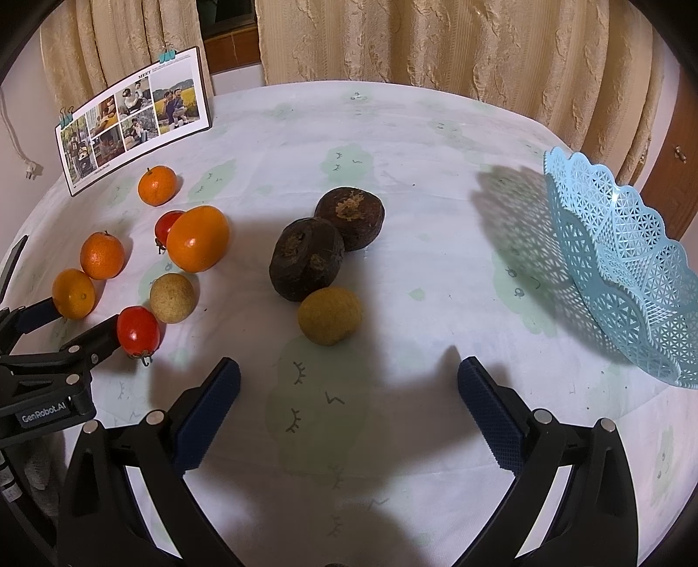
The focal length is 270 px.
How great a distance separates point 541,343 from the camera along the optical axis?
11.6cm

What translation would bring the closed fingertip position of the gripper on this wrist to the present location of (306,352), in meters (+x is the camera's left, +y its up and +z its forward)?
(0.019, 0.006, -0.010)

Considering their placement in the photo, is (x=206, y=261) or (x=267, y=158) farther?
(x=267, y=158)

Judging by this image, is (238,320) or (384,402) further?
(238,320)

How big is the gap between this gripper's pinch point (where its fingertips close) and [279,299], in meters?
0.047

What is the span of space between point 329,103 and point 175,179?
0.806 ft

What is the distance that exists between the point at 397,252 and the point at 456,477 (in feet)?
0.400

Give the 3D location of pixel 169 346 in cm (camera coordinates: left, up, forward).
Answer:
(9.5, -3.3, 11.9)

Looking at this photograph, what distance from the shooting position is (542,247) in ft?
0.511

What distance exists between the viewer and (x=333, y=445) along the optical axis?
0.095m

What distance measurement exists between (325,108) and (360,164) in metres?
0.172

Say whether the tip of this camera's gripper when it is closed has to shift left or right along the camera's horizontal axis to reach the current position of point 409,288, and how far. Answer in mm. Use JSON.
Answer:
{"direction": "right", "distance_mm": 32}

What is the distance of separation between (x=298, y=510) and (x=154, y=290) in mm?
126

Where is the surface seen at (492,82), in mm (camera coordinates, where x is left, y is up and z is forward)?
(-392, 546, 480)

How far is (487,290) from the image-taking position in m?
0.136

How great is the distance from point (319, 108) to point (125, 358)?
355 mm

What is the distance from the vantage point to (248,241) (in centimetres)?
16.1

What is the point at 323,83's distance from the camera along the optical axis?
335 millimetres

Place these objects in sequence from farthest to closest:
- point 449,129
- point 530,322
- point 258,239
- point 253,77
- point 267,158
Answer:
point 253,77, point 449,129, point 267,158, point 258,239, point 530,322

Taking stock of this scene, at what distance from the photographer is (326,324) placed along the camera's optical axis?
0.357 feet

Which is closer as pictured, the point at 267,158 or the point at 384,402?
the point at 384,402

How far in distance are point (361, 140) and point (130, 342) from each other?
25.7 cm

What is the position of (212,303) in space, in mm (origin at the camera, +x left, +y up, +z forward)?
(74, -9, 135)

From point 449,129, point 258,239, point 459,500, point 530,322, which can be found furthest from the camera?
point 449,129

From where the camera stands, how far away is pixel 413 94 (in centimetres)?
33.2

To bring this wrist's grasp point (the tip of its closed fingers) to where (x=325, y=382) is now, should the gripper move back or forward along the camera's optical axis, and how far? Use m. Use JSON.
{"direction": "back", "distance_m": 0.019}

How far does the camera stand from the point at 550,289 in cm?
13.4
